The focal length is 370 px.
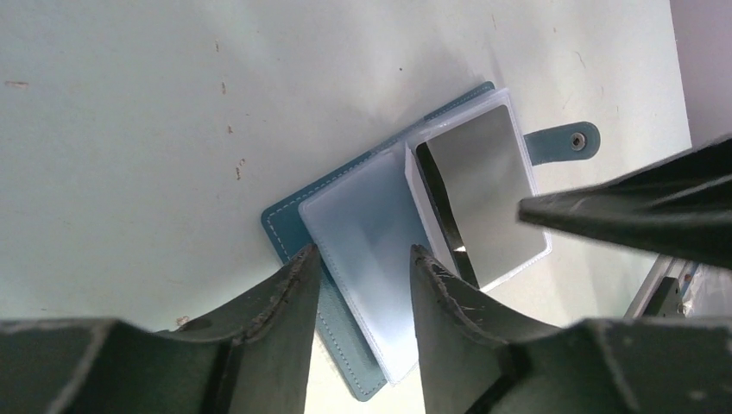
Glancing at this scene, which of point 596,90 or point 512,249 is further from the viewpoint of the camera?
point 596,90

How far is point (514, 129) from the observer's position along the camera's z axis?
188 mm

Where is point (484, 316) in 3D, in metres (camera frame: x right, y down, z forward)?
(0.024, 0.023, 0.077)

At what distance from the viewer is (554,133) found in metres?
0.21

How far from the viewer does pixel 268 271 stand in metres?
0.15

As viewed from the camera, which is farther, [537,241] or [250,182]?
[537,241]

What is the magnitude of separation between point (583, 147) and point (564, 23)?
0.12m

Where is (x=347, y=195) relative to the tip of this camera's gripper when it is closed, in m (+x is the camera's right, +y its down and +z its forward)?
(-0.007, -0.023, 0.014)

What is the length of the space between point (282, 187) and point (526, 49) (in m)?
0.19

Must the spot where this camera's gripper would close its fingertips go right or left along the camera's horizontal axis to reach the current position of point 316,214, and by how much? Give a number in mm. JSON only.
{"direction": "left", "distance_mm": 20}

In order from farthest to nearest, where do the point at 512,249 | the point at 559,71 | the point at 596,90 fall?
the point at 596,90 → the point at 559,71 → the point at 512,249

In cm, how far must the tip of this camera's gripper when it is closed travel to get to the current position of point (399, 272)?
3.6

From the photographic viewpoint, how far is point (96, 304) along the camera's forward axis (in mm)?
116

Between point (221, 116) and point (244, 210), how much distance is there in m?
0.04

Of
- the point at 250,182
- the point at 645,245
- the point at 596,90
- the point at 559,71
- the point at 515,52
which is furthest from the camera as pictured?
the point at 596,90

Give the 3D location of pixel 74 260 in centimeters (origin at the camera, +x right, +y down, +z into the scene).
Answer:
(-9.0, 1.6, 11.2)

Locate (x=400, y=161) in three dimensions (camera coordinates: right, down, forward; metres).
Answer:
(0.015, -0.022, 0.177)

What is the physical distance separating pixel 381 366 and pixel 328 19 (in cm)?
15.8

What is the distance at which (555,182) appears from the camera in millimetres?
267

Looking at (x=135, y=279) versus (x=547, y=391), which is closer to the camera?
(x=547, y=391)

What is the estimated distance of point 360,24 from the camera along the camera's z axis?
168 millimetres

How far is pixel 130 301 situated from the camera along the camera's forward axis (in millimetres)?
121

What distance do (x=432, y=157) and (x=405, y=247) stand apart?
0.04 m

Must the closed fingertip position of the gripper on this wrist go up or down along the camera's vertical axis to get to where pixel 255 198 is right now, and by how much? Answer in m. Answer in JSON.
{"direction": "up", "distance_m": 0.021}

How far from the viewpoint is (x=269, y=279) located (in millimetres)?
104

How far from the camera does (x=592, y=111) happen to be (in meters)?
0.29

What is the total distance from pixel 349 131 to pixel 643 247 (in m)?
0.12
